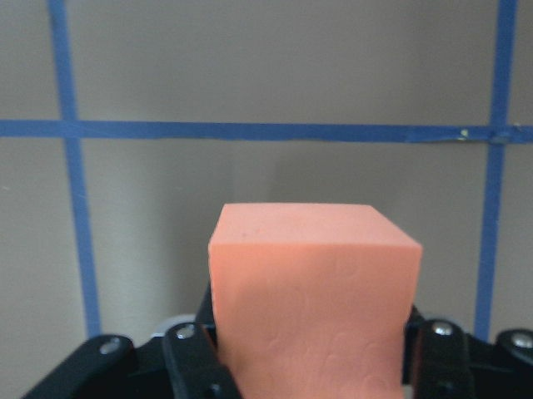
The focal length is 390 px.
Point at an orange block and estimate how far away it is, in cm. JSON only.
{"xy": [313, 280], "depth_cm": 11.4}
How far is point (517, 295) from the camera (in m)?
0.236
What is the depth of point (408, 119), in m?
0.222
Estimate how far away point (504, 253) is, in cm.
23.2
